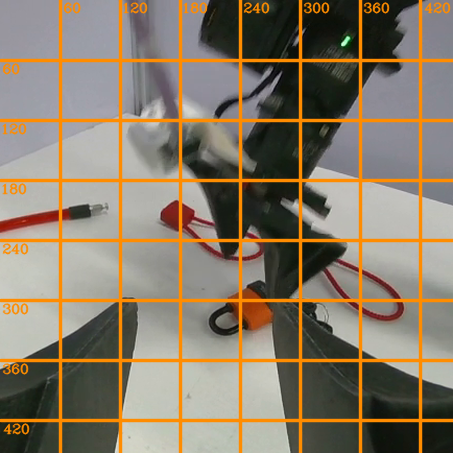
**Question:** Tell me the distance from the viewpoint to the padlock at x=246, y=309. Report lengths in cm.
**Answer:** 38.4 centimeters

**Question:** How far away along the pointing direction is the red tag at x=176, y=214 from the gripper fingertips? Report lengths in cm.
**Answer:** 28.4 centimeters

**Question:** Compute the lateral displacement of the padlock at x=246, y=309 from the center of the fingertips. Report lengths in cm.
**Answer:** right by 3.6 centimeters

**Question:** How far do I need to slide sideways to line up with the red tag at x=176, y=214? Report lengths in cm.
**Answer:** left by 4.1 centimeters

